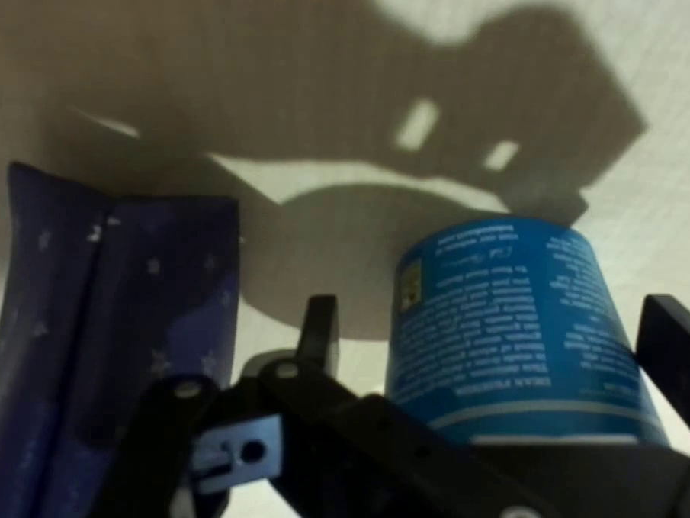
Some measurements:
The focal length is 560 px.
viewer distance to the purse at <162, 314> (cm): 13.8
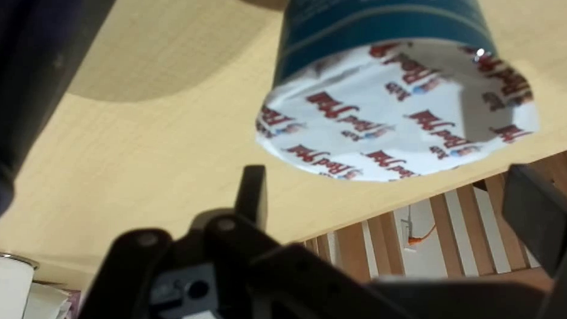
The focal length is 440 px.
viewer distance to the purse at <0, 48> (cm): 9.8
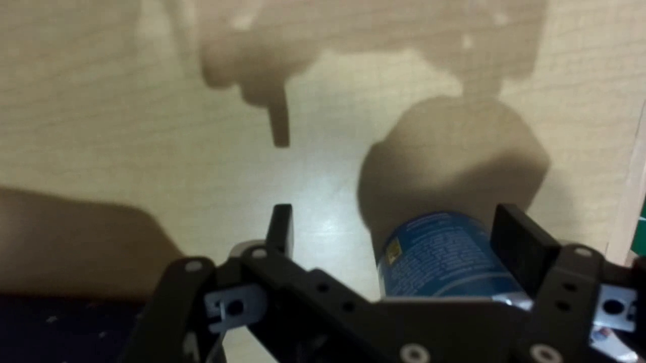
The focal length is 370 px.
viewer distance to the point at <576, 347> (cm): 7.2
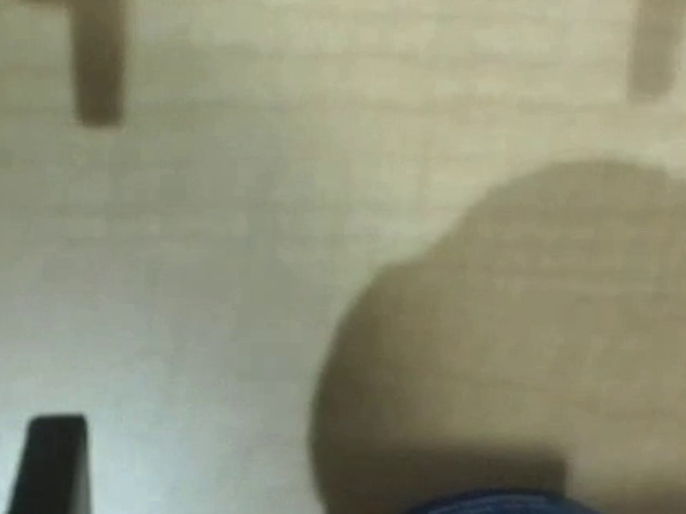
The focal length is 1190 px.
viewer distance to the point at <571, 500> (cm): 24.8
